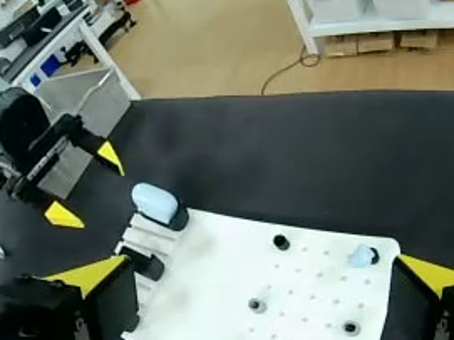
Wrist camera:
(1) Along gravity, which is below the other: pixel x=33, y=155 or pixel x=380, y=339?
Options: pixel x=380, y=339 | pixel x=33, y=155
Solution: pixel x=380, y=339
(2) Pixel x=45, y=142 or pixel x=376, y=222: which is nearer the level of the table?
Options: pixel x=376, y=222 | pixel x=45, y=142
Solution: pixel x=376, y=222
